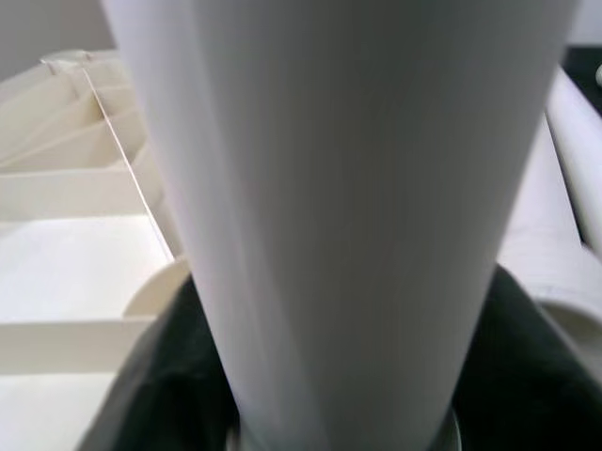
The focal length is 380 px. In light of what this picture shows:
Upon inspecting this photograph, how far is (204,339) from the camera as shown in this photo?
0.058 meters

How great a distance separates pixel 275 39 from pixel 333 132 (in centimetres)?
1.2

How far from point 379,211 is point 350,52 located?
0.020 m

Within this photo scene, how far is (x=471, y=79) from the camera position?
0.044 m

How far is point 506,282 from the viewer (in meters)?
0.067

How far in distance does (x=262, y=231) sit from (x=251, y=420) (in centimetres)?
3.2

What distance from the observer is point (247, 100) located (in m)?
0.044

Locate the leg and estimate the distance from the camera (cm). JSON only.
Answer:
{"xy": [348, 207], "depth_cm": 5.0}

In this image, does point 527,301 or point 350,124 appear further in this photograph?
point 527,301

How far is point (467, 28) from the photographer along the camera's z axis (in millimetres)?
41

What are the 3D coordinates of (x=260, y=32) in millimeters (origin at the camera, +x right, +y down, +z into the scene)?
(-5, -20, 40)

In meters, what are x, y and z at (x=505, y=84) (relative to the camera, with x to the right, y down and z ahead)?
(0.025, -0.017, 0.046)

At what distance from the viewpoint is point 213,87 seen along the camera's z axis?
0.045 m

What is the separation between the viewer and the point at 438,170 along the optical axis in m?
0.049

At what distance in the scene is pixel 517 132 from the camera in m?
0.050

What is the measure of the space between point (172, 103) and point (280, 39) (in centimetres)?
1.8
